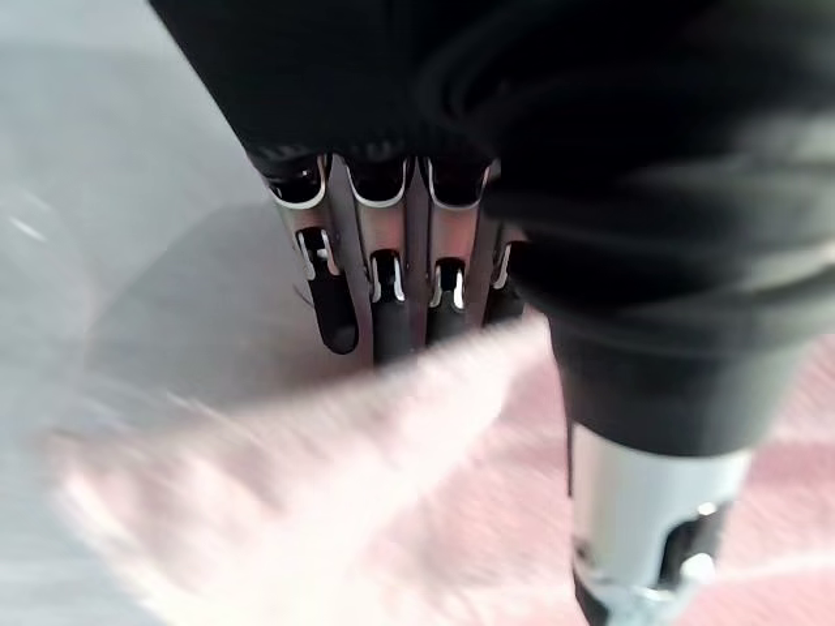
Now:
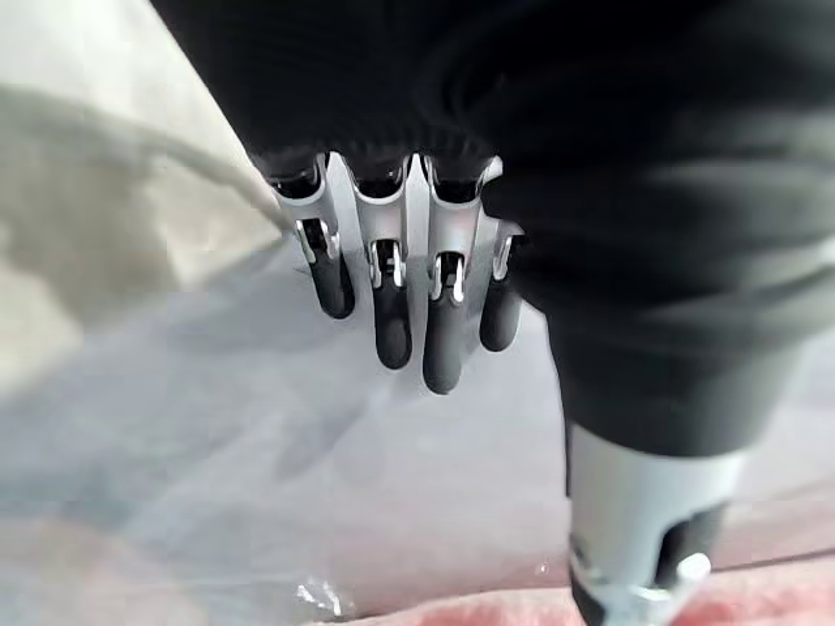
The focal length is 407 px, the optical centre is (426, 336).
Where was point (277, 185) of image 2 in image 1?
on the gripper
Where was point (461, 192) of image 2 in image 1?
on the gripper
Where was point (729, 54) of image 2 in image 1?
on the gripper
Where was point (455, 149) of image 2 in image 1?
on the gripper
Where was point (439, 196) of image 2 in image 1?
on the gripper
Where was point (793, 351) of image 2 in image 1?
on the gripper
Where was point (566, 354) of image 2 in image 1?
on the gripper
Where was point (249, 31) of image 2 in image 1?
on the gripper
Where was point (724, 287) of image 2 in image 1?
on the gripper
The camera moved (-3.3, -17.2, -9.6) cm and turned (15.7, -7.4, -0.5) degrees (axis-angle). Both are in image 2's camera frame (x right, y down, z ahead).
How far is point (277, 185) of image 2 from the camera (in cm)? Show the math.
Same point in image 1: it moves with the camera, so can't triangulate
Depth: about 11.8 cm
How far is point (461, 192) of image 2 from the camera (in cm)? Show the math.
Same point in image 1: it moves with the camera, so can't triangulate
Depth: about 11.8 cm
